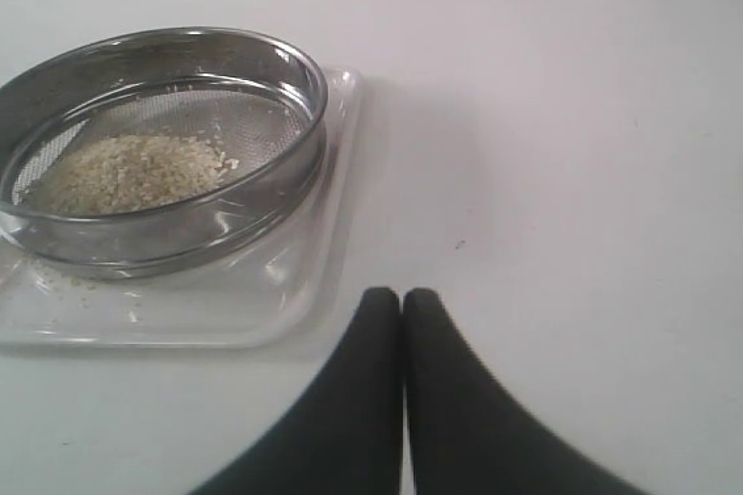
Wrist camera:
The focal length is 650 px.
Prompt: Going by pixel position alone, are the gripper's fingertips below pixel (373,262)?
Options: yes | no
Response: yes

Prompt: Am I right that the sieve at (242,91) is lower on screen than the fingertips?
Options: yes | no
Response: no

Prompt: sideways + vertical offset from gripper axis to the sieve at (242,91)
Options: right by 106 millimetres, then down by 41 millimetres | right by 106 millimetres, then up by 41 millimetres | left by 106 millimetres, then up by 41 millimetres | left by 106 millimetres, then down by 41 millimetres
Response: left by 106 millimetres, then down by 41 millimetres

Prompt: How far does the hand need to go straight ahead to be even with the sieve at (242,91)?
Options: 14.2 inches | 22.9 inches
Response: 14.2 inches

